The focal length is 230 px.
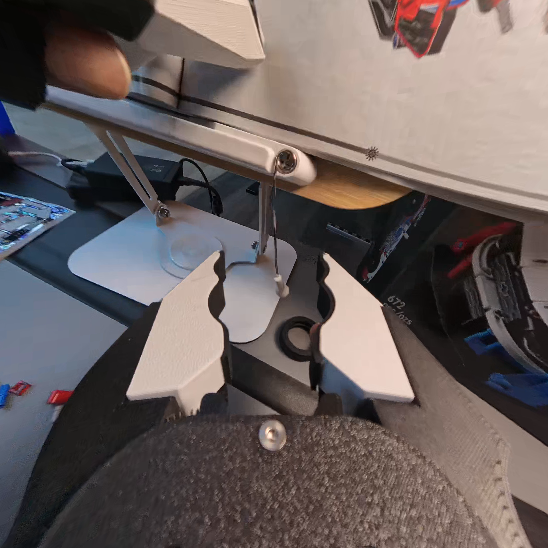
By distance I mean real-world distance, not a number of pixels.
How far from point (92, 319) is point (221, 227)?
179 mm

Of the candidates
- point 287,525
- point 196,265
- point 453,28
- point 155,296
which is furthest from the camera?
point 196,265

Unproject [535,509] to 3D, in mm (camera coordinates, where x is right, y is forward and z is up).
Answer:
(197, 173, -177)

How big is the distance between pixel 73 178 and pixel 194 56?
0.337 m

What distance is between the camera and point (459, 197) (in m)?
0.116

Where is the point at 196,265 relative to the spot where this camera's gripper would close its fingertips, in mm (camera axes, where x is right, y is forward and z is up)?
(-87, 107, -5)

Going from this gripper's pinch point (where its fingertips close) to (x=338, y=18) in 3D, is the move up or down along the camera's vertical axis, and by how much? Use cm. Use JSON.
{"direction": "up", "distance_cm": 9.2}

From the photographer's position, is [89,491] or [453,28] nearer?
[89,491]

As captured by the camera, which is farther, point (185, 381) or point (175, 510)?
point (185, 381)

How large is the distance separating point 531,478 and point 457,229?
0.211m

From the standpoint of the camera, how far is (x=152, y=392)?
2.41 inches

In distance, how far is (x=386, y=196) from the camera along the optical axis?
123mm

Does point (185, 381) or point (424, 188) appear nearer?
point (185, 381)

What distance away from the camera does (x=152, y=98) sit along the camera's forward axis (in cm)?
11.2

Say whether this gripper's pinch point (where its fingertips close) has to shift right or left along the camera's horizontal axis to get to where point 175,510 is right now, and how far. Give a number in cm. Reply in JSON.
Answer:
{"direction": "left", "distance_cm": 1.7}

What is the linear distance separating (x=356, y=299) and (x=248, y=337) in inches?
5.85

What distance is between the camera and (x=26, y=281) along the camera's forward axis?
221 millimetres

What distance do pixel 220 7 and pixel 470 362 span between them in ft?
0.969

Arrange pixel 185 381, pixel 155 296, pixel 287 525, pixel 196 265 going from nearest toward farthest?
pixel 287 525 → pixel 185 381 → pixel 155 296 → pixel 196 265

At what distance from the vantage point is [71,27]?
54mm

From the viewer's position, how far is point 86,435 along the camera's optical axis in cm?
5.3

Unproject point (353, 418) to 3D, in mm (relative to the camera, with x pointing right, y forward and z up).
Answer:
(18, 52, -33)

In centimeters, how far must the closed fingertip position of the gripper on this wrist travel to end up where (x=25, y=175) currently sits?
41.6

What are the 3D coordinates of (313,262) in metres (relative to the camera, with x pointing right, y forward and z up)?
(0.054, 0.317, 0.016)

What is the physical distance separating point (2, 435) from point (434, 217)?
1.122 ft

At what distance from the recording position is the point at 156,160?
32.6cm

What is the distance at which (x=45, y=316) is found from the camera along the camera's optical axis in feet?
0.666
